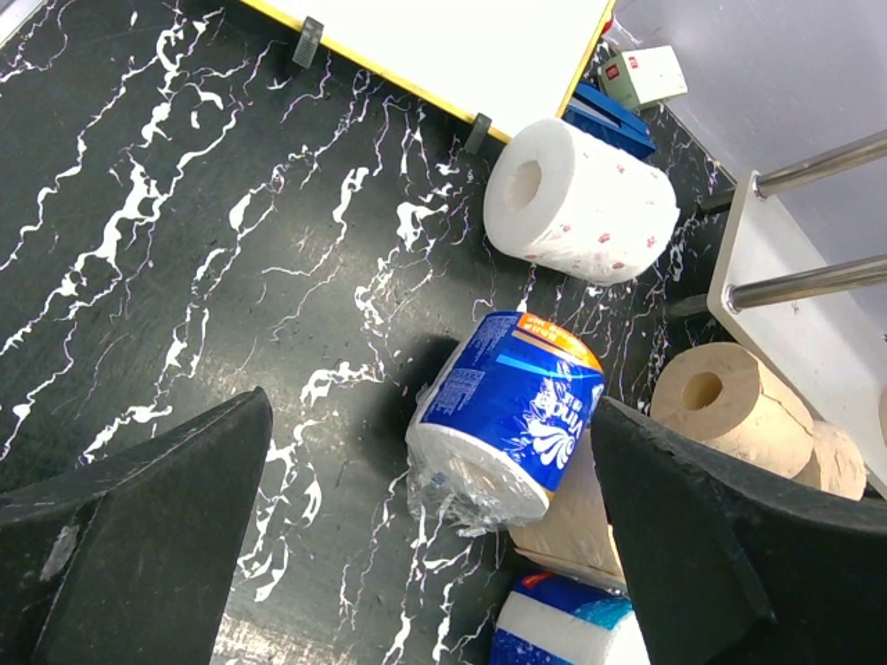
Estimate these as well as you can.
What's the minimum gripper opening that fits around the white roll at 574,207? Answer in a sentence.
It's about 9.9 centimetres across.
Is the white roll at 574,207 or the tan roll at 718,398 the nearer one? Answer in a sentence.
I'd say the white roll.
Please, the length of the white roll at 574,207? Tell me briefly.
close to 15.3 centimetres
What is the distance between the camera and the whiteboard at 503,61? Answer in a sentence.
I'd say 42.8 centimetres.
